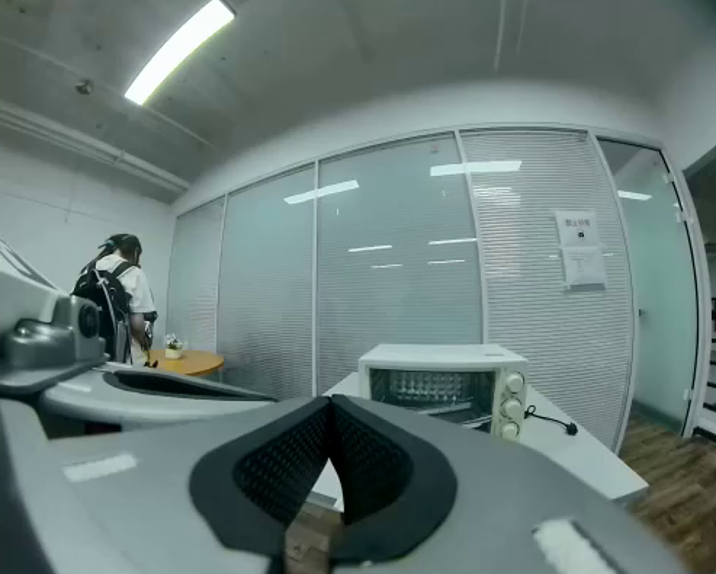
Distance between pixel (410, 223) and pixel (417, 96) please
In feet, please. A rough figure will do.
4 feet.
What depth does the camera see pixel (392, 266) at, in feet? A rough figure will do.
4 feet.
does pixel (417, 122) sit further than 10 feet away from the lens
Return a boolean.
False
